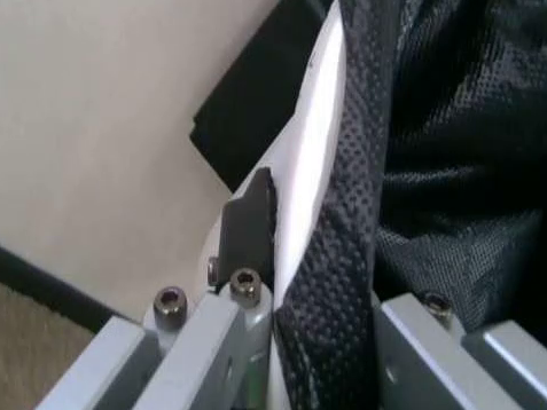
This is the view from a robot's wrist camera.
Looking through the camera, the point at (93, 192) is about 44 centimeters away.
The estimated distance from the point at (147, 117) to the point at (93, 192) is 11 centimeters.
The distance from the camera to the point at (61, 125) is 38 centimeters.
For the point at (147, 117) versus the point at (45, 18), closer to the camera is the point at (45, 18).
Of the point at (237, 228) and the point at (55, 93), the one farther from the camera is the point at (55, 93).
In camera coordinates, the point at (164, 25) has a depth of 34 centimeters.
